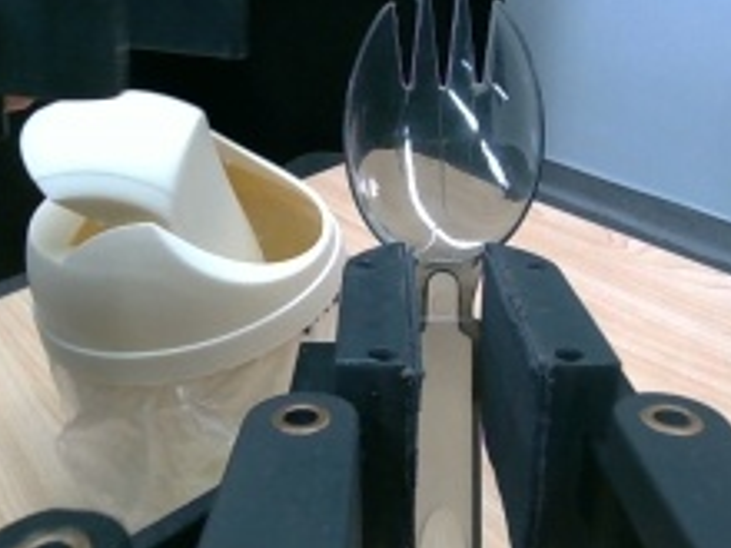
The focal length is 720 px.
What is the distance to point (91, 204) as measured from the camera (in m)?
0.26

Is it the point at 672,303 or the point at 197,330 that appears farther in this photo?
the point at 672,303

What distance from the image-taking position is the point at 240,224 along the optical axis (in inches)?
12.81

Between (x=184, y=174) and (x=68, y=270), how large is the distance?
0.06 m

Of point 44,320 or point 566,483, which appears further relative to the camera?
point 44,320

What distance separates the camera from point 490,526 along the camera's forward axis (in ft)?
1.14

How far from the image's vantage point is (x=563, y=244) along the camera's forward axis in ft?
1.86

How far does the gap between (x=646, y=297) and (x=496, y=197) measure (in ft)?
1.44

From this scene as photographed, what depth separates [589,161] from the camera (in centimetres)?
184.5

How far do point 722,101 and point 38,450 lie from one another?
1.51 metres

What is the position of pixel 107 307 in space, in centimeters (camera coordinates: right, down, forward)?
(-9.4, 1.2, 26.7)

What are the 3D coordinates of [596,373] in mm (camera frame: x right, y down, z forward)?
(23, 10, 72)

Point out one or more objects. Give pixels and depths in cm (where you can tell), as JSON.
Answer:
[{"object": "cup", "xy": [181, 260], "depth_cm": 26.3}, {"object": "clear plastic spork", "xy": [443, 144]}]

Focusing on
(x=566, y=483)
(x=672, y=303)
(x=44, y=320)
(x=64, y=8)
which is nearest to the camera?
(x=566, y=483)

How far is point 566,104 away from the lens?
1830 millimetres

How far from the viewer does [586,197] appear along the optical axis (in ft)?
6.19

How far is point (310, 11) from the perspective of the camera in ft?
5.40

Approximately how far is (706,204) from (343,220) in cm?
128.8
